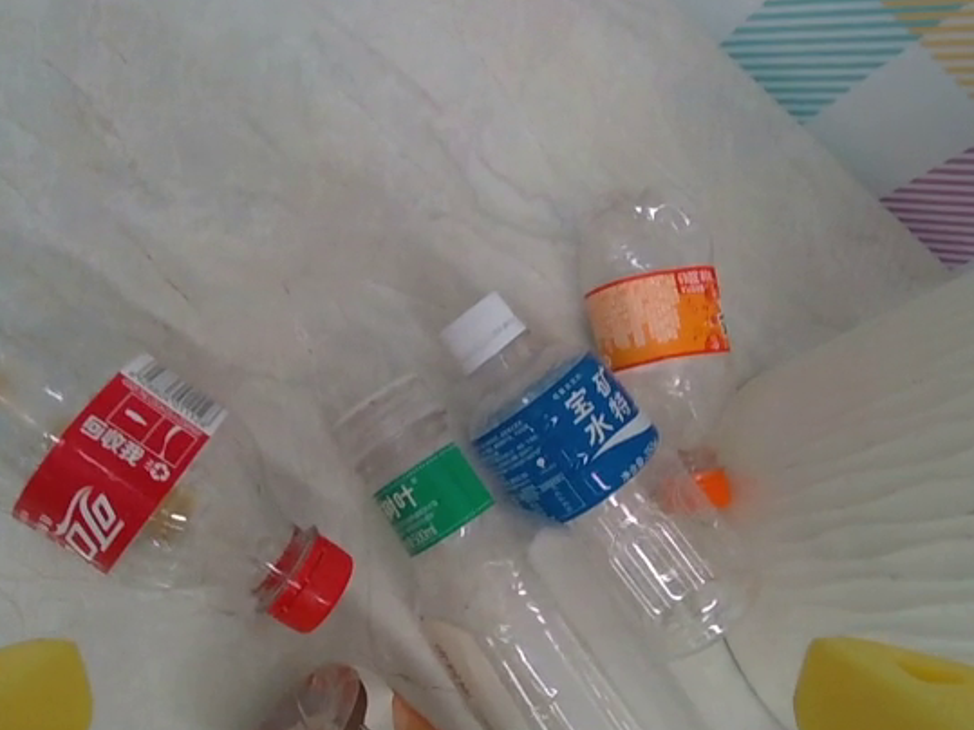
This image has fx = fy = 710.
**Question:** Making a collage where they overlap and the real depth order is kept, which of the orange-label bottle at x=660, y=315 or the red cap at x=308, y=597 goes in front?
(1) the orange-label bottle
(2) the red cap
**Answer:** (2) the red cap

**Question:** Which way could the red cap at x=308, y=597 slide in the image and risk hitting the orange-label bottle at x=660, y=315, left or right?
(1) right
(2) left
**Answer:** (1) right

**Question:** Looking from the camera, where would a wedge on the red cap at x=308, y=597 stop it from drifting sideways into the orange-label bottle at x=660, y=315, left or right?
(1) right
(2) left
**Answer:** (1) right

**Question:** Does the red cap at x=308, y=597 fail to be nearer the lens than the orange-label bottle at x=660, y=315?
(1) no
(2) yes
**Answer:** (1) no

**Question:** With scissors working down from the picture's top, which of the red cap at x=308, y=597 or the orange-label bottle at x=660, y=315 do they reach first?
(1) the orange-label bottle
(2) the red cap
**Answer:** (1) the orange-label bottle

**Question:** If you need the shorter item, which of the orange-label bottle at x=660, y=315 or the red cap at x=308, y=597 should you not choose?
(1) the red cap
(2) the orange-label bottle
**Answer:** (2) the orange-label bottle

